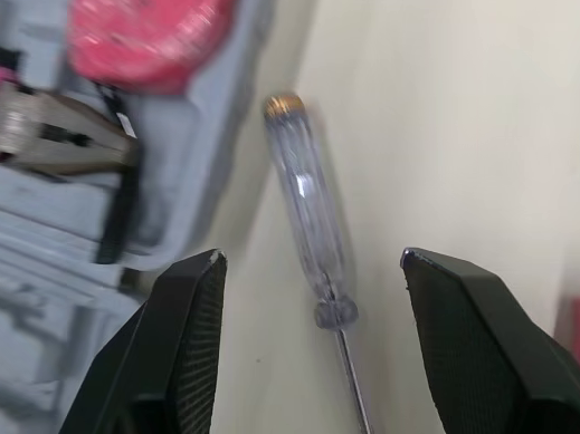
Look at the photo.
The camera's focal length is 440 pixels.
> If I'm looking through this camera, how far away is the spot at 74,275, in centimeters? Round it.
13 cm or so.
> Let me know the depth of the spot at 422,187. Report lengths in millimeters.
It's about 130 mm away.
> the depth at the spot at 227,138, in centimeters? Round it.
Close to 13 cm.
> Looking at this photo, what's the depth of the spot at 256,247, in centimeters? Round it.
I'd estimate 14 cm.
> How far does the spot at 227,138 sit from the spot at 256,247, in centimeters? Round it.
Around 4 cm, point to point.
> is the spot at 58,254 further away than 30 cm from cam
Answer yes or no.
No.
